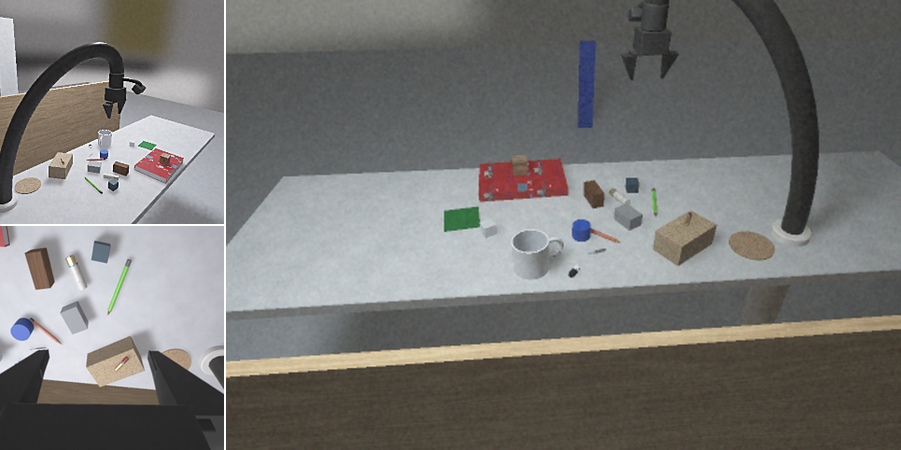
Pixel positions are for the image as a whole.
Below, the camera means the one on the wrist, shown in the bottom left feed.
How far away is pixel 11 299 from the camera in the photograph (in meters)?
0.446

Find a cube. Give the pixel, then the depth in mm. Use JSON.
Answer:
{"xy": [101, 251], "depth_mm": 373}

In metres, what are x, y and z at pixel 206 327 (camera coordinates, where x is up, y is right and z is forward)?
(0.026, 0.236, 0.511)

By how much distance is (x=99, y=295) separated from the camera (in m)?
0.451

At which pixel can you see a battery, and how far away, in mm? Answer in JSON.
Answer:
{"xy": [76, 272], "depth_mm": 402}

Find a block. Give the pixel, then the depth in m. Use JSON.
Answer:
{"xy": [40, 268], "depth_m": 0.370}

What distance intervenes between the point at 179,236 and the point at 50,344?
0.387 metres

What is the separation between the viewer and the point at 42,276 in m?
0.379

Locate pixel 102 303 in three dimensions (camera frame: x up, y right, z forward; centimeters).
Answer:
(8.0, -2.2, 46.3)

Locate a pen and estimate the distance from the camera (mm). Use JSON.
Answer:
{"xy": [119, 285], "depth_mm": 432}

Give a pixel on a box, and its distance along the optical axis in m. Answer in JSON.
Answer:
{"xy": [111, 358], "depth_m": 0.476}

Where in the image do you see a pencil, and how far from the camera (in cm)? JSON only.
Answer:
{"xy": [44, 330], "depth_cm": 48.3}

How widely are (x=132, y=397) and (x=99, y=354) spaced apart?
0.602 m

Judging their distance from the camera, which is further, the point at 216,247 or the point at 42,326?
the point at 42,326

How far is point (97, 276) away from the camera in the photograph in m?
0.429

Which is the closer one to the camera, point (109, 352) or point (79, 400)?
point (109, 352)

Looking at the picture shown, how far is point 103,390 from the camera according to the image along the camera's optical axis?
40.84 inches

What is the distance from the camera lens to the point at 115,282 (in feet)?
1.438

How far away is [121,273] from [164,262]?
0.091m

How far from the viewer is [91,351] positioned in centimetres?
53.4

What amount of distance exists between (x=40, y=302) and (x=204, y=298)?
381mm

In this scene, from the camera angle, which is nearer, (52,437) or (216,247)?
(52,437)

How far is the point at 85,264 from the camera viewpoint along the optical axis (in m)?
0.414
